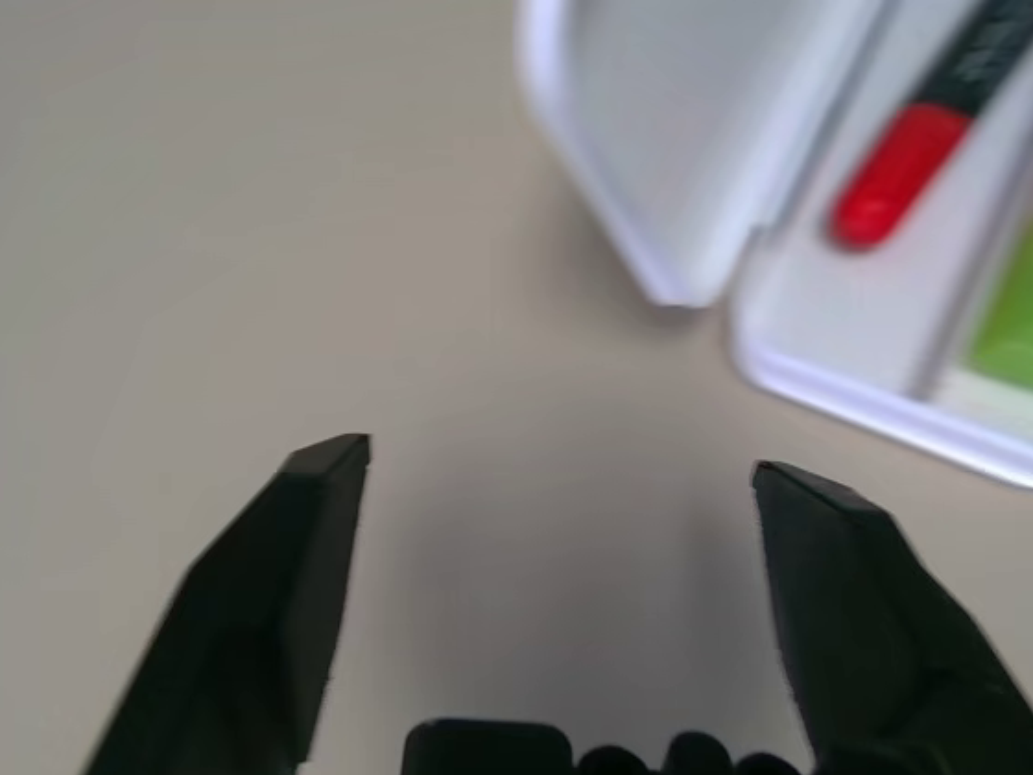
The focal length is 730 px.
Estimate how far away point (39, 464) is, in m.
0.24
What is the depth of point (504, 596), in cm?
18.1
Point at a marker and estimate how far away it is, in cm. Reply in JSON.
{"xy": [941, 111], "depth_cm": 16.8}
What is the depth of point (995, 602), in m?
0.15
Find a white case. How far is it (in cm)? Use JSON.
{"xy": [711, 124], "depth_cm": 15.9}
